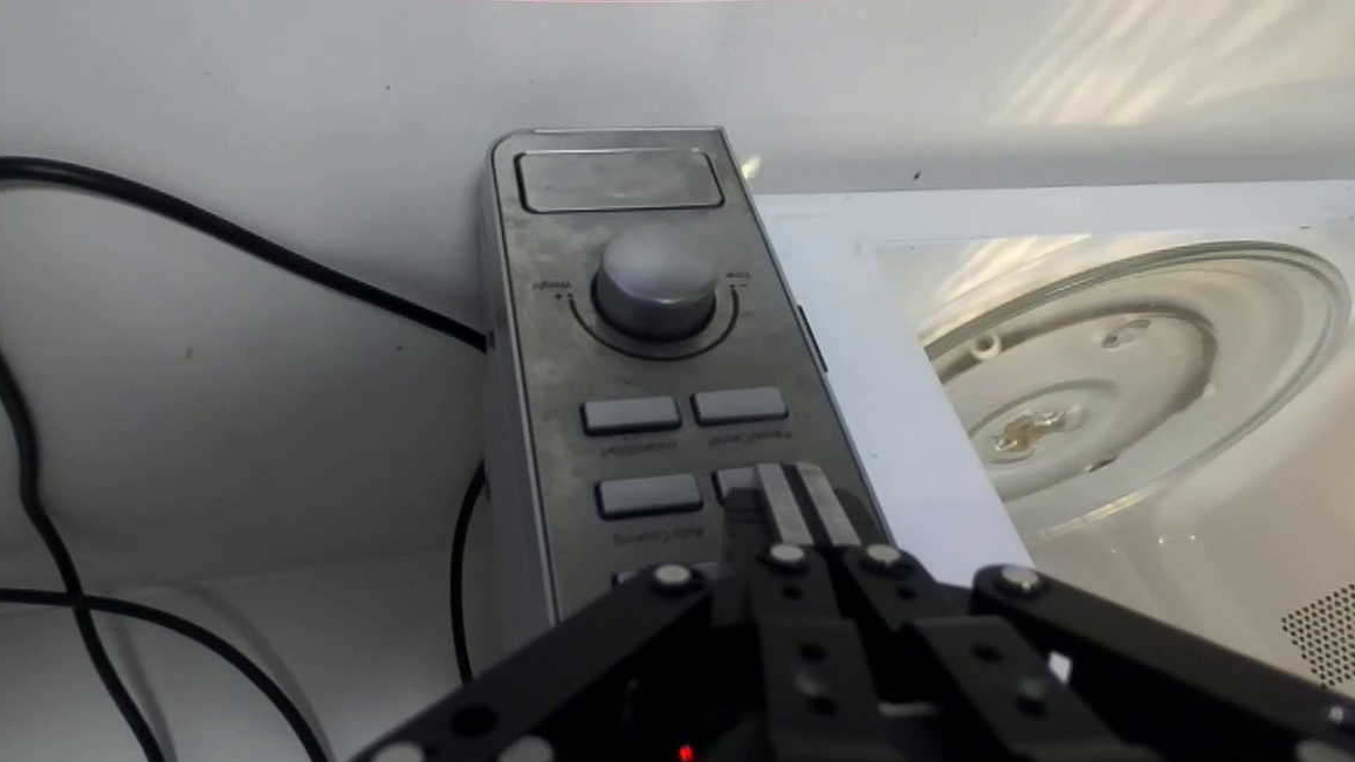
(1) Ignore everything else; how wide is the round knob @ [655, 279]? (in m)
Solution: About 0.03 meters.
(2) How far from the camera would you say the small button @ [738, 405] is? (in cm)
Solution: About 19 centimeters.
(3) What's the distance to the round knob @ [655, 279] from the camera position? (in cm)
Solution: About 20 centimeters.
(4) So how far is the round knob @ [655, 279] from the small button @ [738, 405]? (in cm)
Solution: About 4 centimeters.
